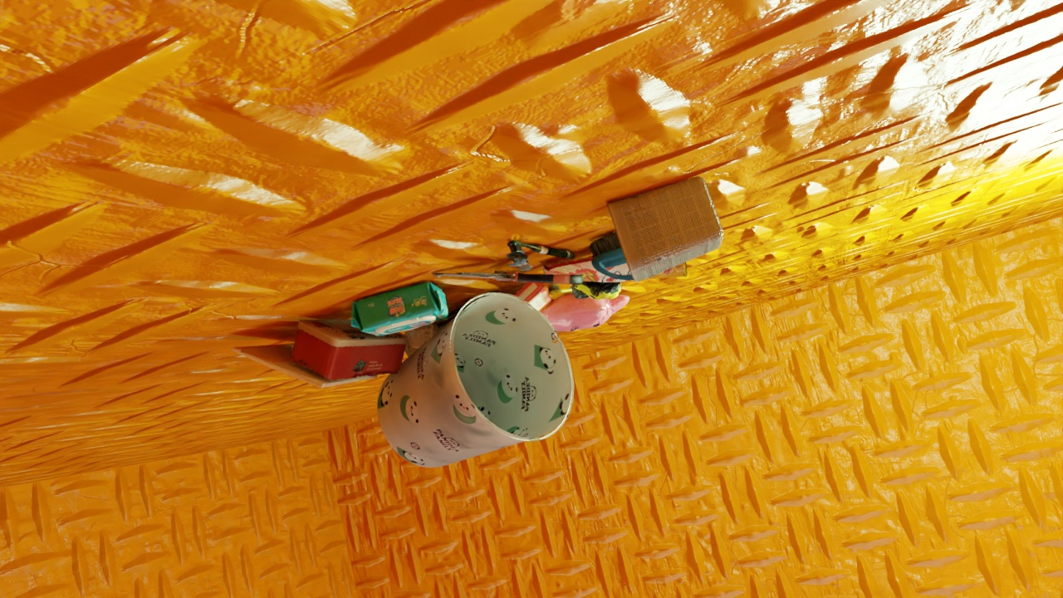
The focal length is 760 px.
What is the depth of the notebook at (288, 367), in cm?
113.9
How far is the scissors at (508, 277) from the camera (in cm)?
105.2
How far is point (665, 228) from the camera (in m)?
0.855
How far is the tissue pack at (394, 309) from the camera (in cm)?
107.4
